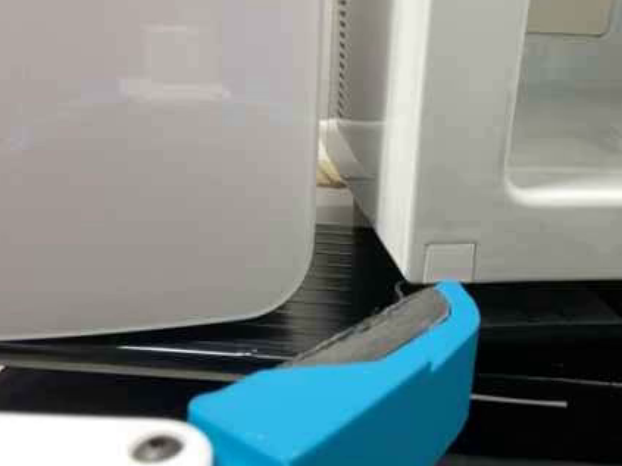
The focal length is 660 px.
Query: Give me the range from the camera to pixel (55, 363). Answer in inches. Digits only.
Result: 11.1
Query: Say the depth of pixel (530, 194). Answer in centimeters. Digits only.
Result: 23.0
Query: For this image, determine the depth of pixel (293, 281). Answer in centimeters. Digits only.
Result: 28.3
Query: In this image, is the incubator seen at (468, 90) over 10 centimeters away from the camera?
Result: Yes.
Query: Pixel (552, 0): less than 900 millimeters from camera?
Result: Yes.
